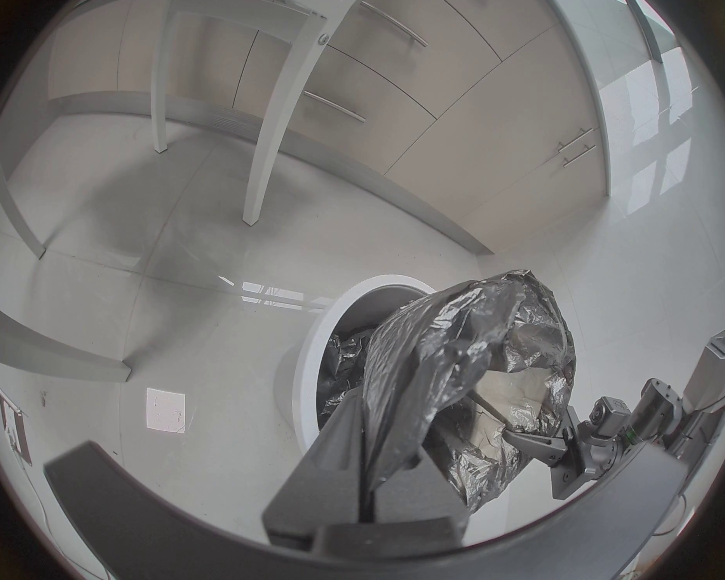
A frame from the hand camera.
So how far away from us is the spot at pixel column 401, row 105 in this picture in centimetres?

36.3

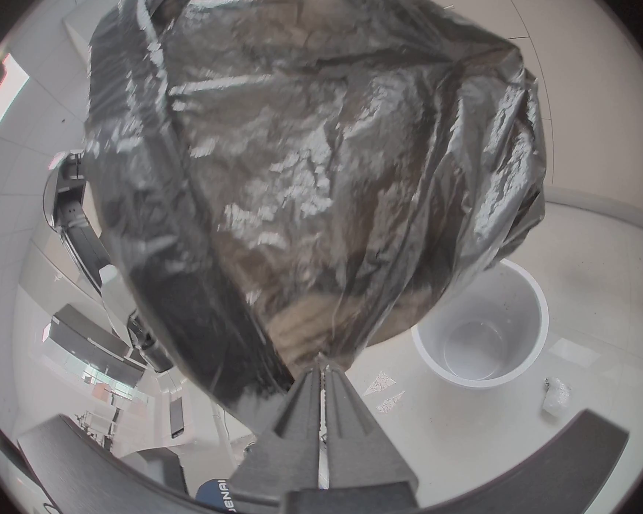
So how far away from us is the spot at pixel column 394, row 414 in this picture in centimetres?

38.9

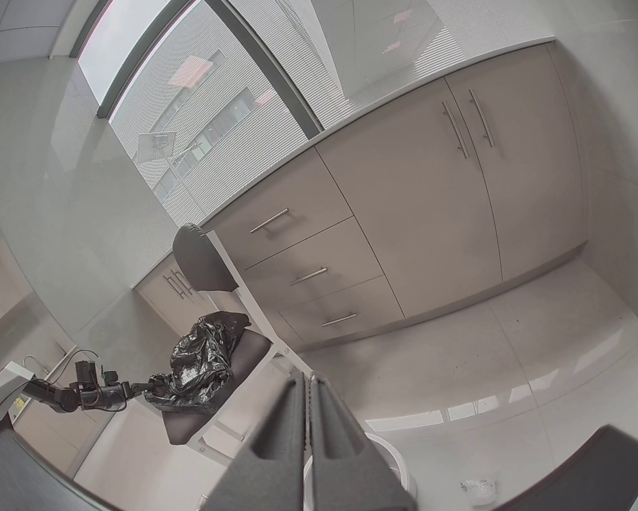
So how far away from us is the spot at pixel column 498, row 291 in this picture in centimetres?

71.3

